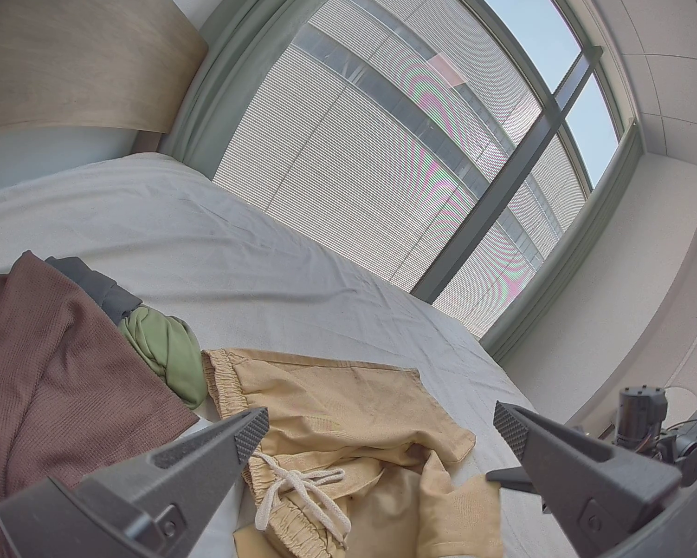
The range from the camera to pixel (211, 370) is 255 mm.
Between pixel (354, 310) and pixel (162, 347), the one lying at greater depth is pixel (354, 310).
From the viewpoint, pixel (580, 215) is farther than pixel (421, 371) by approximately 756 mm.
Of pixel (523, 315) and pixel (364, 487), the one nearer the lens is pixel (364, 487).
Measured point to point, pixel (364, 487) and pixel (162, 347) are 252 mm apart.
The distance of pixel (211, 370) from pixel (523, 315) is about 2049 mm.
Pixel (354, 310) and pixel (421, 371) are 258 mm apart.
